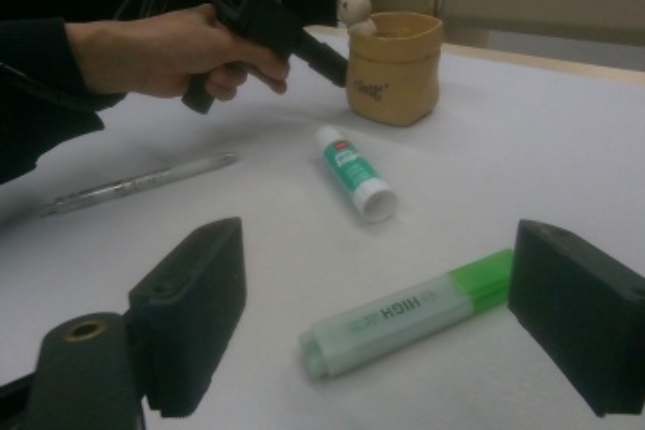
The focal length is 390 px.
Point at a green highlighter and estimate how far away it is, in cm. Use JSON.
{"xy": [411, 310], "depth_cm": 18.1}
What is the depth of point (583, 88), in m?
0.379
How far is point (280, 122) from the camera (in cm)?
37.7
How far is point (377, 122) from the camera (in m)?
0.360
